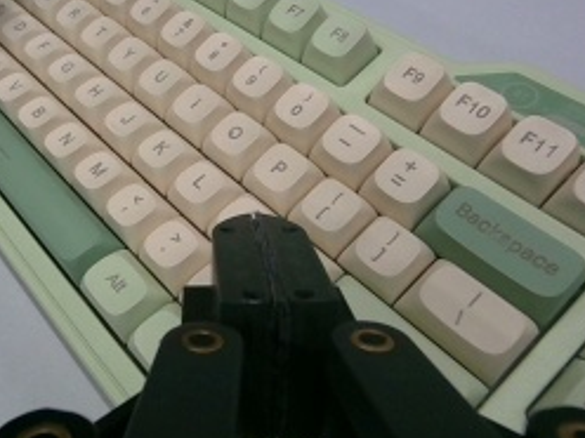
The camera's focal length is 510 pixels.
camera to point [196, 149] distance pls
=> It's 16.3 cm away.
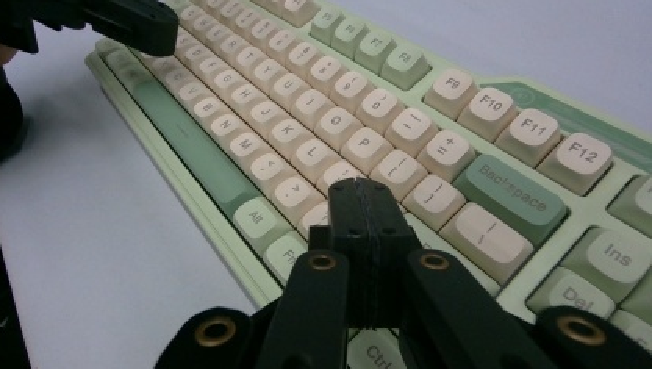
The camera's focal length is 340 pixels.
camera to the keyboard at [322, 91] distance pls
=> It's 17.4 cm away.
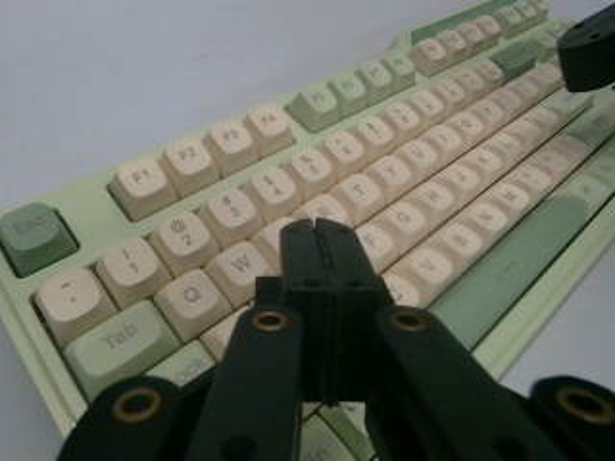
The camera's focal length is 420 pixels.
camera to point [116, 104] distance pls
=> It's 21.8 cm away.
